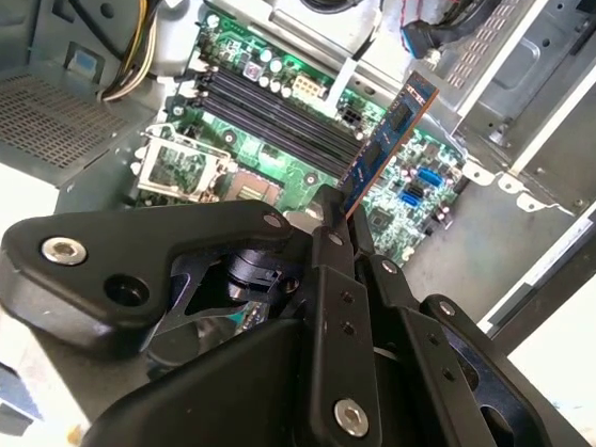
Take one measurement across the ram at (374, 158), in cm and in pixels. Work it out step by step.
Physical size ≈ 4.9 cm
Edges: (344, 205), (426, 80)
Apparent size = √((426 − 344)² + (205 − 80)²) = 149 px
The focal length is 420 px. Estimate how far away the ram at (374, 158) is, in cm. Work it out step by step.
Distance = focal length × physical size / apparent size = 420 × 4.9 / 149 = 13.8 cm
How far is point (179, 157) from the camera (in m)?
0.348
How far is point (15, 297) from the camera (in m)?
0.065
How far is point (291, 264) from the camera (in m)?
0.112
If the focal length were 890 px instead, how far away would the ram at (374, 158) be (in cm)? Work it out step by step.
Distance = focal length × physical size / apparent size = 890 × 4.9 / 149 = 29.3 cm
